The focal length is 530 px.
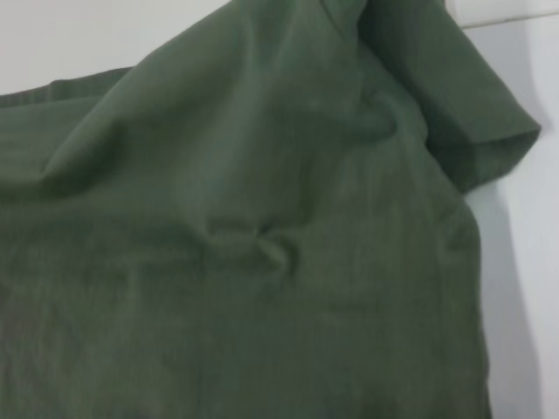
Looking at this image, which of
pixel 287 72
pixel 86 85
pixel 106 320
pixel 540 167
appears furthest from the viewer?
pixel 86 85

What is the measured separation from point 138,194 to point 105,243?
0.110 feet

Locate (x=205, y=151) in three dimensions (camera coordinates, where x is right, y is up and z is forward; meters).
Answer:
(-0.036, 0.027, 0.241)

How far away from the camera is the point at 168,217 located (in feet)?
0.920

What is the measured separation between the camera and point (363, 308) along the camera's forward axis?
0.222 m

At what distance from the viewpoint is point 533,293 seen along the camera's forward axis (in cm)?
20.7

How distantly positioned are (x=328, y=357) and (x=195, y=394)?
0.062 meters

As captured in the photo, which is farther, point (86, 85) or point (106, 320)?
point (86, 85)

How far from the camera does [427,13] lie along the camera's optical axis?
0.212m

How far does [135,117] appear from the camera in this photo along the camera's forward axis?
244mm

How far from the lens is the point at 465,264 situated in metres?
0.212

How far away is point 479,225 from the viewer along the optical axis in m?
0.226

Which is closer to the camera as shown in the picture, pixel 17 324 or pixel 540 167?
pixel 540 167

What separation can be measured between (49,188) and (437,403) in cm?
21.5

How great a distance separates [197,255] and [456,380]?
133 millimetres

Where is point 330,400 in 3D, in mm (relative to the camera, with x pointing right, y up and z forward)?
(18, -75, 210)

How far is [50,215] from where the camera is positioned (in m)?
0.309

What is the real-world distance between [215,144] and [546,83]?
155 mm

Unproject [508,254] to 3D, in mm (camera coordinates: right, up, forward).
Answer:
(91, -17, 217)

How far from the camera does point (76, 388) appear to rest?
0.254 meters

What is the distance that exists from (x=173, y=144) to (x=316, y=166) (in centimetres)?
7.4

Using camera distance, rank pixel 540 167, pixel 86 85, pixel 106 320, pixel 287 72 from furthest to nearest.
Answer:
pixel 86 85, pixel 106 320, pixel 540 167, pixel 287 72

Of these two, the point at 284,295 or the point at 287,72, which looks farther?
the point at 284,295
